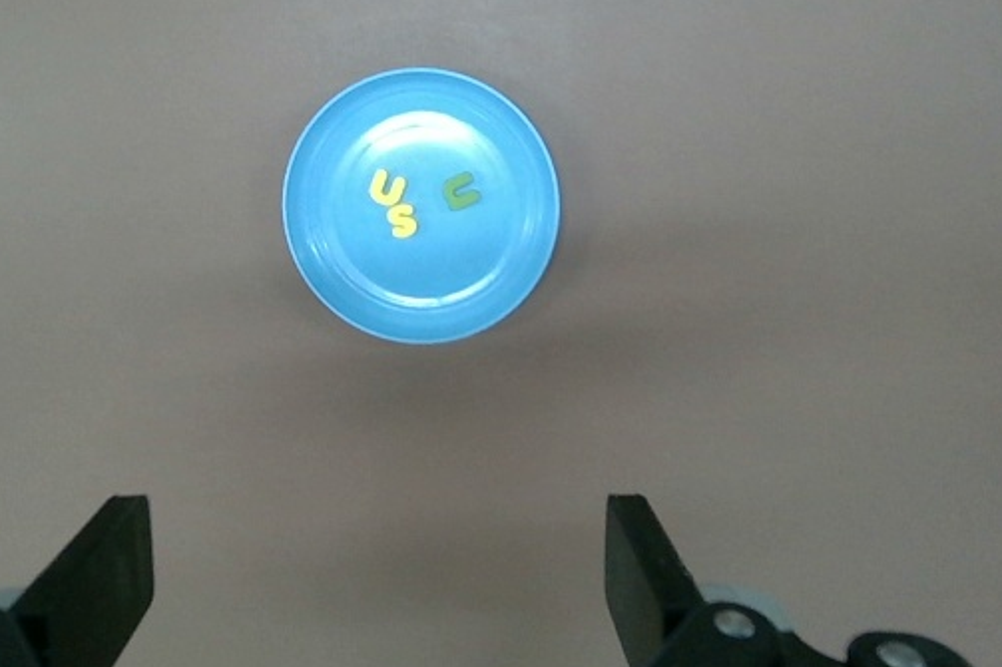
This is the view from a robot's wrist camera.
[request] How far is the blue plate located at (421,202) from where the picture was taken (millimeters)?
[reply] 563 mm.
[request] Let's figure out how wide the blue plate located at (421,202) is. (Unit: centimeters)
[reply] 19.6 cm.
